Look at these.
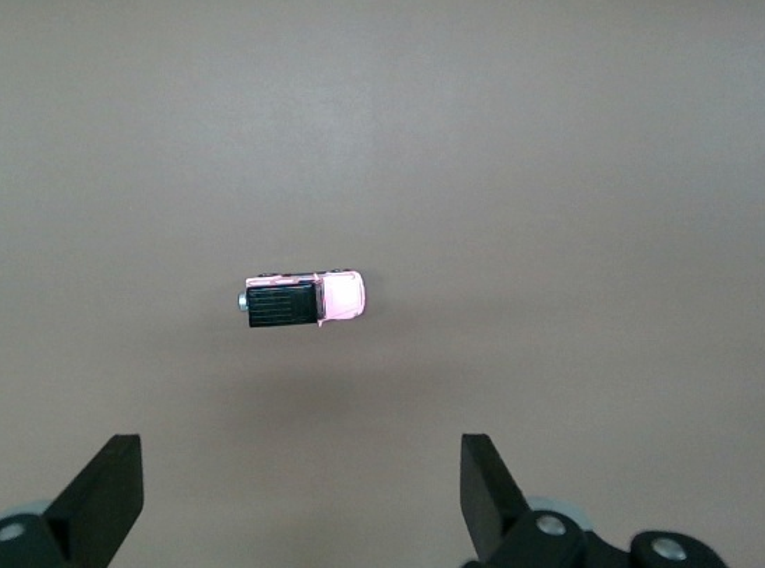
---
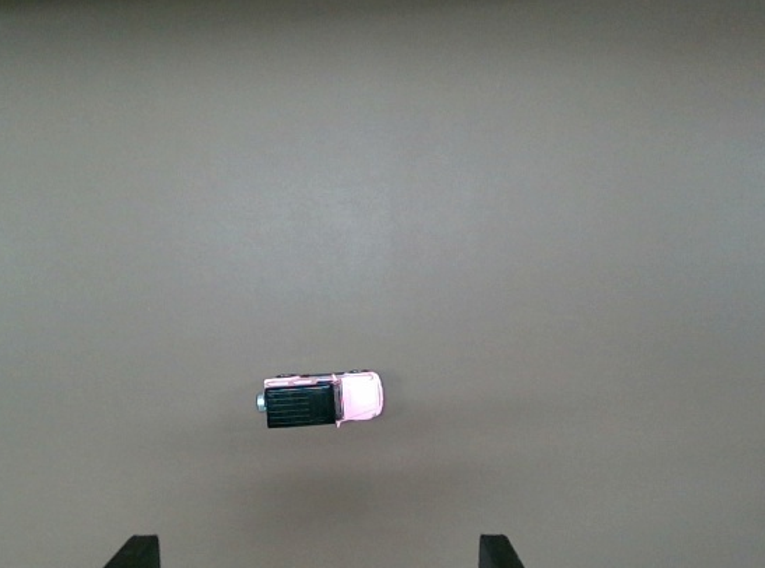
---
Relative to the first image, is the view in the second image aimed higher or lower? higher
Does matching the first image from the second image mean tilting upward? no
